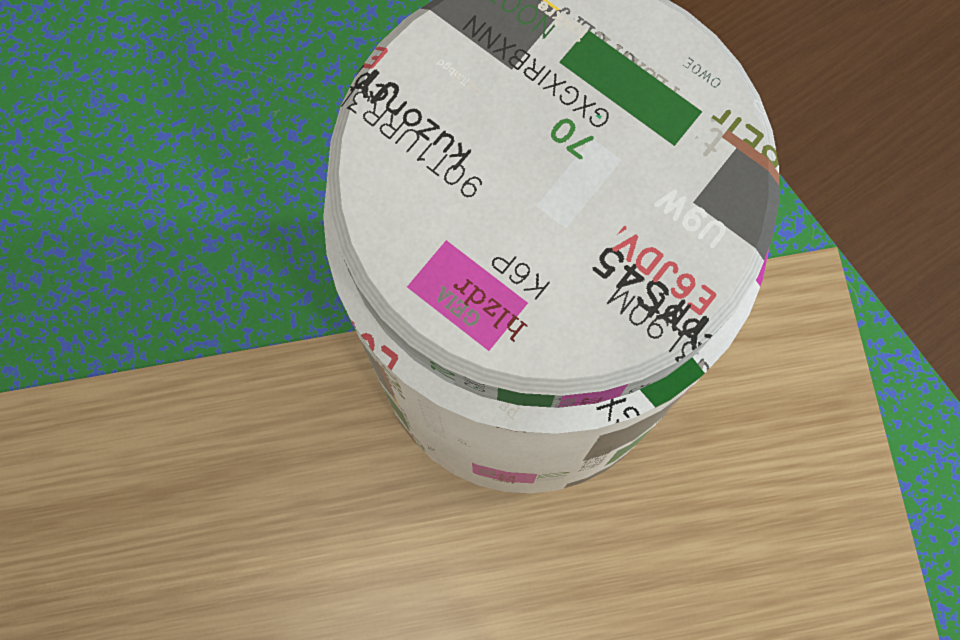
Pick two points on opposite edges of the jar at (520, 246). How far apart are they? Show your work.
Actual size ≈ 7.0 cm
Edge pixels: (326, 246), (769, 246)
Apparent size = 769 − 326 = 443 px
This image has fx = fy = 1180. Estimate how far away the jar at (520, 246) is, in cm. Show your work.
Depth = focal length × actual size / apparent size = 1180 × 7.0 / 443 = 18.6 cm
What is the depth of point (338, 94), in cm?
31.9
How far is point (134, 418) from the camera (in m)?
0.298
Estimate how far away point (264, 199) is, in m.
0.312
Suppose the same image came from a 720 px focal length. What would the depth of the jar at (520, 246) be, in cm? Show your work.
Depth = focal length × actual size / apparent size = 720 × 7.0 / 443 = 11.4 cm
